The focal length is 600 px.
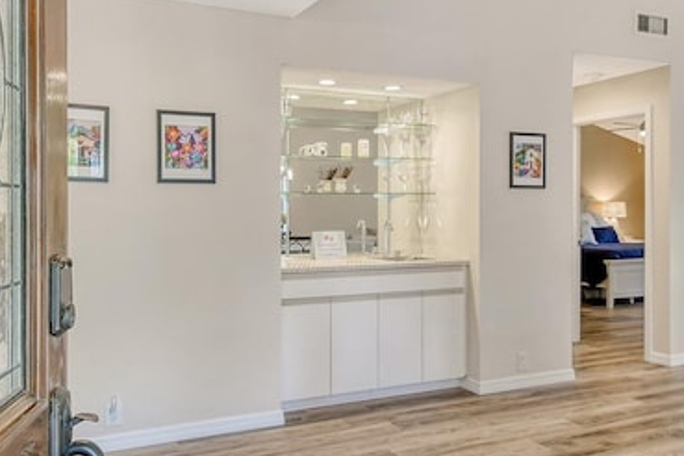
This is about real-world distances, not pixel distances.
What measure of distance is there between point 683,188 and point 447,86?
95.6 inches

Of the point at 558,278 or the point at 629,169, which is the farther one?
the point at 629,169

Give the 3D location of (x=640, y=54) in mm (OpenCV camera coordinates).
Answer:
(2390, -1398, 4995)

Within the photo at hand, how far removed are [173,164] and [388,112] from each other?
6.46 ft

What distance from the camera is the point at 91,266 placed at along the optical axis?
3.17 metres

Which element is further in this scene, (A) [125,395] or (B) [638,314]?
(B) [638,314]

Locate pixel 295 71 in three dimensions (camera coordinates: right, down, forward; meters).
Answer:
(-0.30, -1.00, 3.80)

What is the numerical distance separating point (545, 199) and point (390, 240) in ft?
3.93

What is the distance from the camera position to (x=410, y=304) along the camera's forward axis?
13.8 feet

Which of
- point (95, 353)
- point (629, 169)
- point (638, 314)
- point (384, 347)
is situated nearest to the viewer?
point (95, 353)

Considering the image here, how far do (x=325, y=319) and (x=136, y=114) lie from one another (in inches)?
68.5

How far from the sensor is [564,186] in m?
4.60

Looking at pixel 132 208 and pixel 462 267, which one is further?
pixel 462 267

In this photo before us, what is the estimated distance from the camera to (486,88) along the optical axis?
14.1ft

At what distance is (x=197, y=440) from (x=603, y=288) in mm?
6872

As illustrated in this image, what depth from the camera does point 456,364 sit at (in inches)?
171

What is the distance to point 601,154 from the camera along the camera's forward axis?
37.8ft

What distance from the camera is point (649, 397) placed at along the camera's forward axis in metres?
4.36

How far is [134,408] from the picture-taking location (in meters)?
3.29

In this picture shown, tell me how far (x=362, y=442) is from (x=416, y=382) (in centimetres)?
94

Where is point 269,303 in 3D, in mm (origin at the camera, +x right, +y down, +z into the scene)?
(-450, 460, 3653)

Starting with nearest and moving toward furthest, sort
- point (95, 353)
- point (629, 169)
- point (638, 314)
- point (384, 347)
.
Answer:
point (95, 353)
point (384, 347)
point (638, 314)
point (629, 169)

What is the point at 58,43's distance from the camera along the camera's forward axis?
831 millimetres
